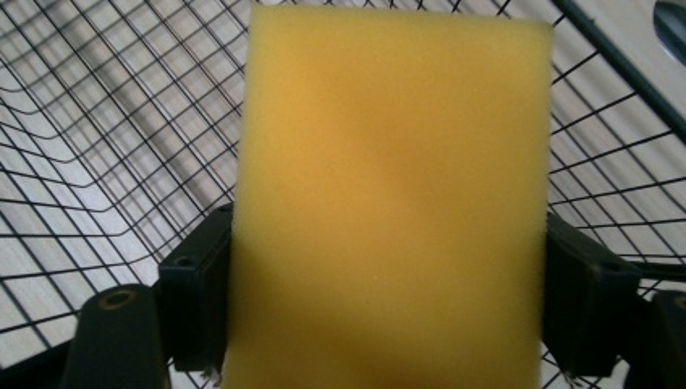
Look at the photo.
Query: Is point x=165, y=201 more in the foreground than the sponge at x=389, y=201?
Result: nope
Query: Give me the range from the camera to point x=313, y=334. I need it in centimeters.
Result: 7.2 centimeters
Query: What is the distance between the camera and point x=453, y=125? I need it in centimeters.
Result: 7.1 centimeters
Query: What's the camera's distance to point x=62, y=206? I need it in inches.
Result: 5.7 inches
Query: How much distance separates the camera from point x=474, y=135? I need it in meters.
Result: 0.071 meters
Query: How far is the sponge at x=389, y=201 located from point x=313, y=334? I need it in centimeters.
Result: 3.1 centimeters
